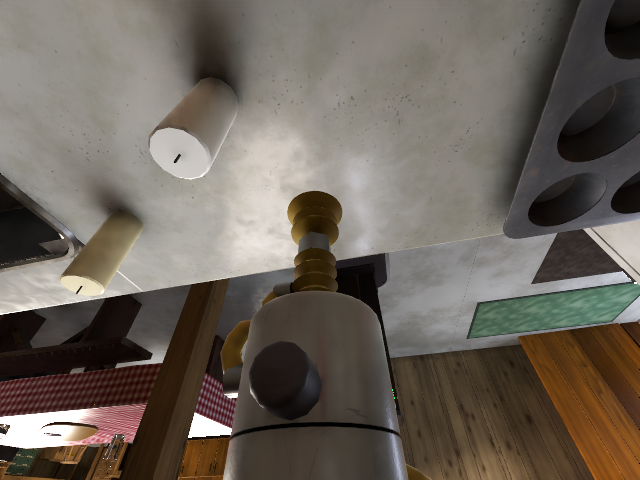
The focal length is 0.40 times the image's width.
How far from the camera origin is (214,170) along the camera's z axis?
0.947 ft

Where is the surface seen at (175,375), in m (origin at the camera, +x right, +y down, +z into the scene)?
(-0.658, 0.617, 1.247)

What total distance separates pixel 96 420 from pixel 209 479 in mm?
5053

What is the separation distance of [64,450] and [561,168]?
29.502 feet

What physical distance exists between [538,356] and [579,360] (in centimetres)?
29.0

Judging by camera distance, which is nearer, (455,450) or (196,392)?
(196,392)

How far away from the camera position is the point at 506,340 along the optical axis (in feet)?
8.921

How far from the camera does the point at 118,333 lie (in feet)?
6.197

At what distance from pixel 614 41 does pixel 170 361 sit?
161.2 cm

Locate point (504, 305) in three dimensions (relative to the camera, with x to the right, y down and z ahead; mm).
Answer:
(1498, 532, 2222)

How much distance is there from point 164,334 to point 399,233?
2.766m

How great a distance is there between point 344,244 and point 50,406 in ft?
6.851

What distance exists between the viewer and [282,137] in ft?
0.867

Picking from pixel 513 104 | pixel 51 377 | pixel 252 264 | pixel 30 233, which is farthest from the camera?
pixel 51 377

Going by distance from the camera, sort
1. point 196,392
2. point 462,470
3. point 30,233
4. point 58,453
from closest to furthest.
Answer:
point 30,233
point 196,392
point 462,470
point 58,453

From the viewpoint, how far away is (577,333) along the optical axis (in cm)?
250.0

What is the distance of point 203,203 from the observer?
1.047 feet

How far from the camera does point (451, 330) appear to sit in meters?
2.542

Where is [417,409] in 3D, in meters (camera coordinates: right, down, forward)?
(0.930, 1.618, 2.611)

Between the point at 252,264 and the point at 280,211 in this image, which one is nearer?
the point at 280,211

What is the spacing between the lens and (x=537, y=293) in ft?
6.948

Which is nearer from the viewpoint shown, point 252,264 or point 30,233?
point 252,264

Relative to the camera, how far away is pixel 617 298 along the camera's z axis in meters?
2.176
